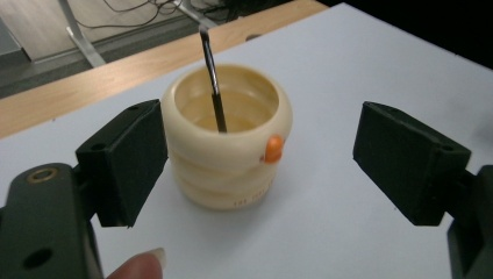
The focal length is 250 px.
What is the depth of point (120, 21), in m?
1.704
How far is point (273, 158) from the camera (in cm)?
17.6
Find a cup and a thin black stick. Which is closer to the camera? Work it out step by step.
Cup: at (223, 162), depth ≈ 16.7 cm
Thin black stick: at (221, 115), depth ≈ 21.2 cm
Depths: 16.7 < 21.2
Answer: cup
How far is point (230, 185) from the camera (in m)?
0.192
